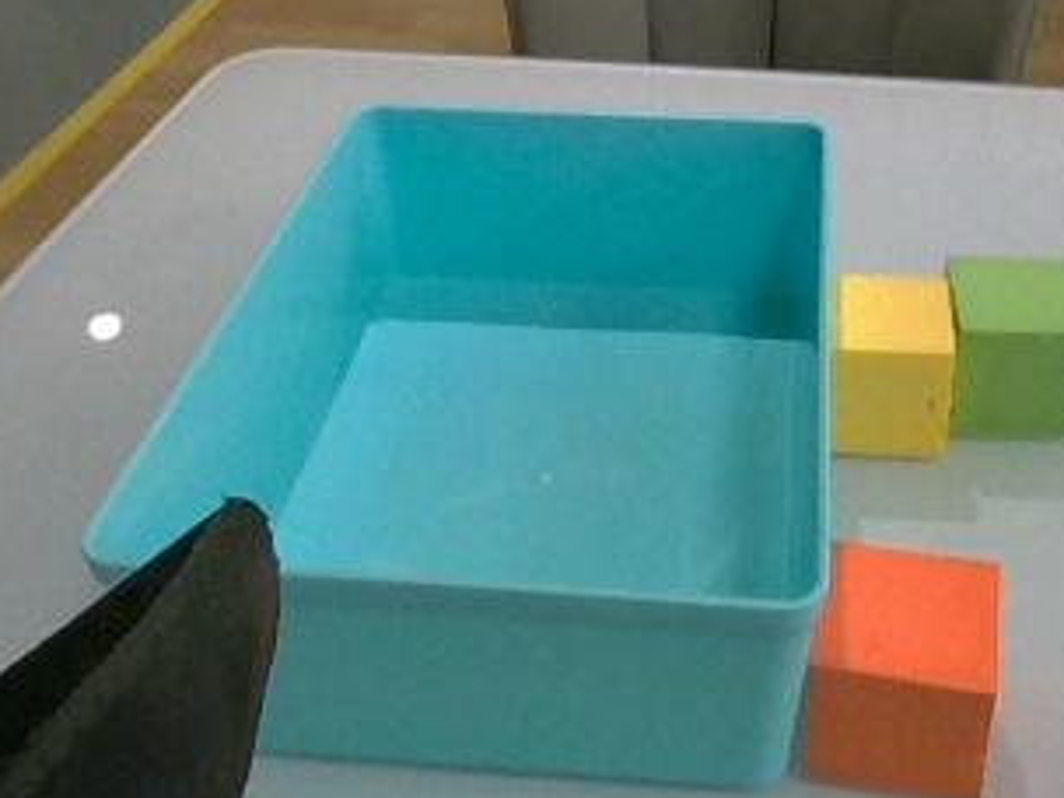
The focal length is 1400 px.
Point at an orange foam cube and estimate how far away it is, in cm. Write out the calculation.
Location: (901, 684)
Opposite edges: (887, 788), (921, 553)
Apparent size = √((921 − 887)² + (788 − 553)²) = 237 px
Real size ≈ 8.0 cm
Distance = focal length × real size ÷ apparent size = 1400 × 8.0 ÷ 237 = 47.3 cm
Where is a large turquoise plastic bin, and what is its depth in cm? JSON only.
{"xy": [512, 376], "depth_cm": 68.0}
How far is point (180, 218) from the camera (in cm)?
81.7
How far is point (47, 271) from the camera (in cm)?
76.8
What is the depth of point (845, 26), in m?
1.133
